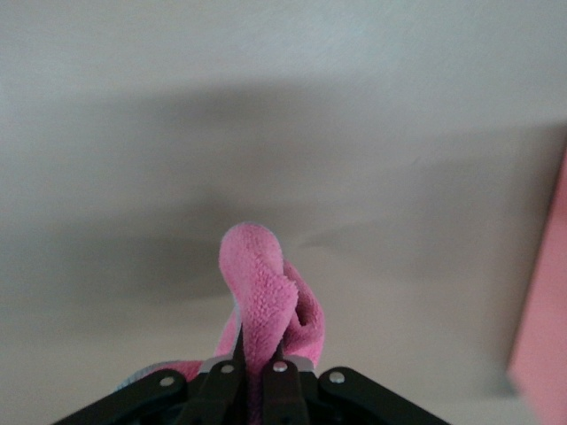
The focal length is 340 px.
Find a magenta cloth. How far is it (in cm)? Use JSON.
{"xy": [278, 309], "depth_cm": 13.5}
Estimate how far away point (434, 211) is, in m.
0.33
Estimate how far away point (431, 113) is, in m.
0.29
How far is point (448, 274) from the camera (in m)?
0.35
